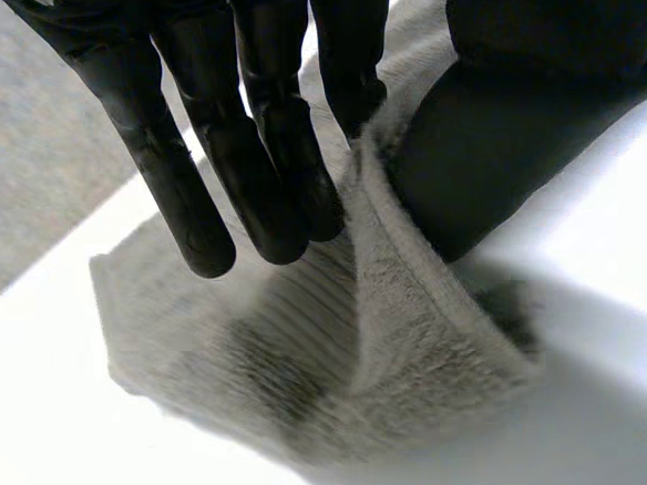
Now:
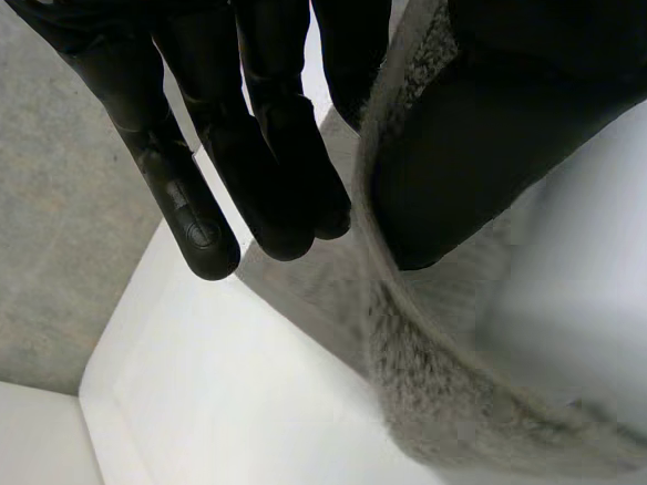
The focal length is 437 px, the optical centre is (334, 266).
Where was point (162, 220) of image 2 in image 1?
[116, 193]
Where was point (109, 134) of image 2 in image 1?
[90, 90]
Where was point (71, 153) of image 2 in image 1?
[43, 94]
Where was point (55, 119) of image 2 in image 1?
[38, 56]
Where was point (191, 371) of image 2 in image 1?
[31, 348]
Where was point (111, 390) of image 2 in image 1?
out of view
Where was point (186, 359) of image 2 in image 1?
[37, 333]
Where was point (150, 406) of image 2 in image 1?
out of view
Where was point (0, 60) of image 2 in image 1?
out of view
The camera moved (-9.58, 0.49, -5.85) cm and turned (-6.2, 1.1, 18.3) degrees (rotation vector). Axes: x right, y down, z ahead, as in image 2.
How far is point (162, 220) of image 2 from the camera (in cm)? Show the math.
Match in image 1: (116, 193)
Lens distortion: small
Corrected for the turn = (116, 193) rotated by (6.2, -1.1, -18.3) degrees = (82, 219)
Parallax in x = 82 - 162 = -80 px
Pixels from centre = 82 - 334 = -252 px
Depth = (focal length × move right - pixels from centre × move ahead) / parallax = (437 × (-9.58) - (-252) × (-5.85)) / (-80) = (-4186.46 - 1474.2) / (-80) = -5660.66 / (-80) = 70.8 cm
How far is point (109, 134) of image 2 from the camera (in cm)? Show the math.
Match in image 1: (90, 90)
Lens distortion: small
Corrected for the turn = (90, 90) rotated by (6.2, -1.1, -18.3) degrees = (15, 124)
Parallax in x = 15 - 109 = -94 px
Pixels from centre = 15 - 334 = -319 px
Depth = (focal length × move right - pixels from centre × move ahead) / parallax = (437 × (-9.58) - (-319) × (-5.85)) / (-94) = (-4186.46 - 1866.15) / (-94) = -6052.61 / (-94) = 64.4 cm
